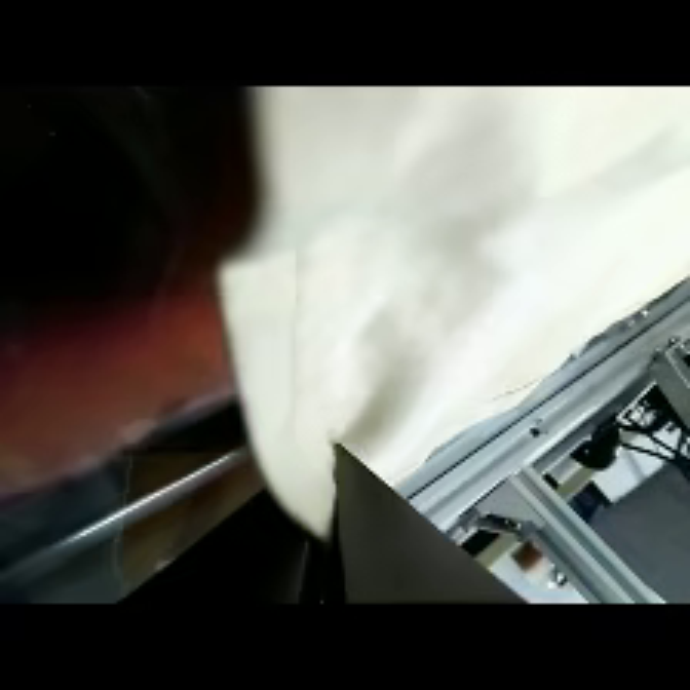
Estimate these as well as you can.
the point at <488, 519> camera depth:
39.4 centimeters
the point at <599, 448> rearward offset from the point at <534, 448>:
28.0 centimeters
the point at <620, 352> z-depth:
47.1 centimeters
